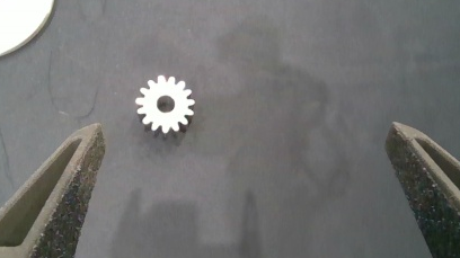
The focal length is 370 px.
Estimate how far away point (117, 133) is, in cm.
33.4
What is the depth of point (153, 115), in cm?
31.1
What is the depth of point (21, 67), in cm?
33.2
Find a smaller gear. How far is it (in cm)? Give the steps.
Position in the image: (165, 101)
Edges: (141, 92), (189, 116)
Span in the image = √((189 − 141)² + (116 − 92)²) = 54 px
True span ≈ 4.6 cm
Distance from the camera = focal length × true span ÷ span in the image = 370 × 4.6 ÷ 54 = 31.5 cm
